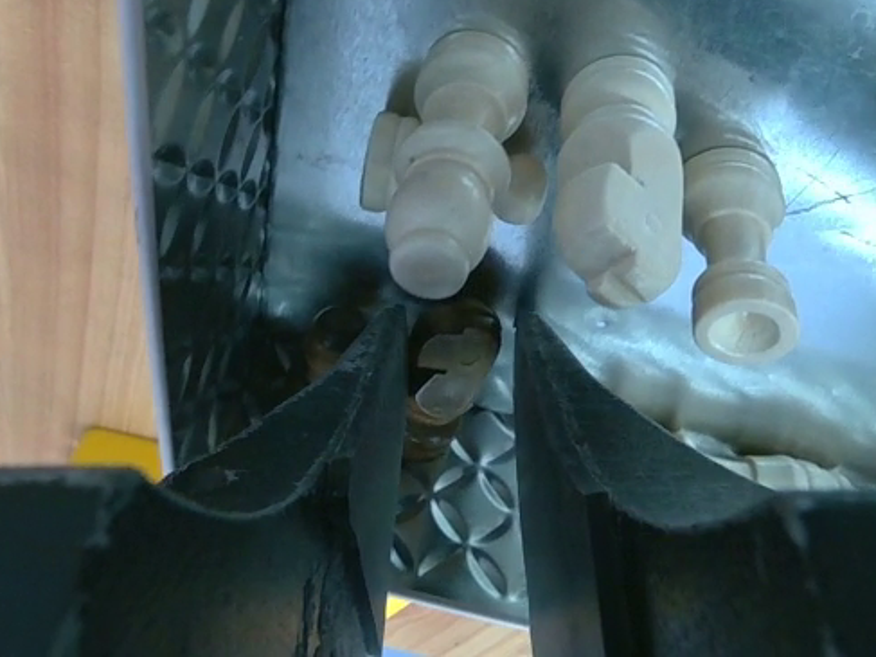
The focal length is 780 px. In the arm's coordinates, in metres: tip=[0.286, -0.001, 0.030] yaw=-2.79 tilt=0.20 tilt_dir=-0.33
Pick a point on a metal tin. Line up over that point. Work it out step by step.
Metal tin: at (810, 29)
Spot straight below the gripper: (461, 323)
Error right in the image ≈ 0.048 m
Error up in the image ≈ 0.061 m
Image right, in the arm's axes = (cos(yaw), sin(yaw)) = (cos(-2.79), sin(-2.79)) = (-0.939, -0.344)
Image up, in the arm's axes = (-sin(yaw), cos(yaw)) = (0.344, -0.939)
Move = error right × image right + error up × image up = 0.048 × (-0.939, -0.344) + 0.061 × (0.344, -0.939) = (-0.024, -0.074) m
Target = tip + move = (0.286, -0.001) + (-0.024, -0.074) = (0.262, -0.075) m
Distance to move = √((-0.024)² + (-0.074)²) = 0.078 m
Already lined up (within 0.02 m)? 0.078 ≥ 0.02, so no
